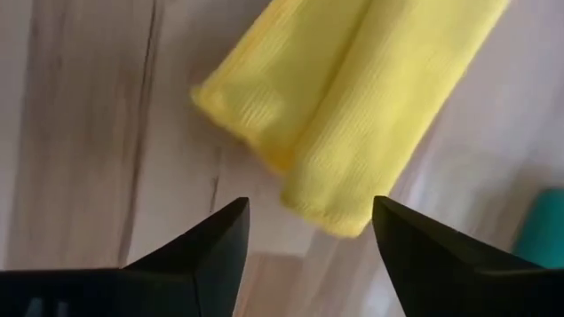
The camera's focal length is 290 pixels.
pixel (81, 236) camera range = 123 mm
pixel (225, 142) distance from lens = 129 mm
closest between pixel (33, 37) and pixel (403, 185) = pixel (33, 37)
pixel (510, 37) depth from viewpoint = 157 mm
